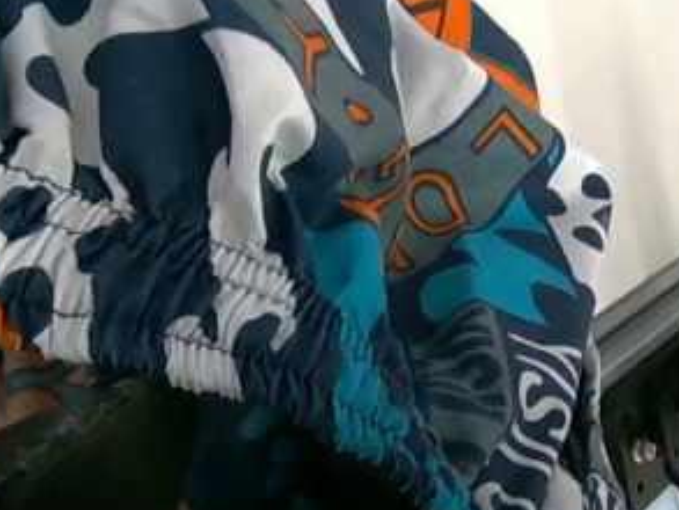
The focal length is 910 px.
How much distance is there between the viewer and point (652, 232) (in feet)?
1.628

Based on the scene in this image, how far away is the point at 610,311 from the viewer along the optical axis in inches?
18.60

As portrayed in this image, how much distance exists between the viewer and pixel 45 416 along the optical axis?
0.116 meters

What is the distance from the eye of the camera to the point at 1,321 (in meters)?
0.138

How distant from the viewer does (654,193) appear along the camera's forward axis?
1.625 feet

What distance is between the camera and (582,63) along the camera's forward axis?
0.452 meters
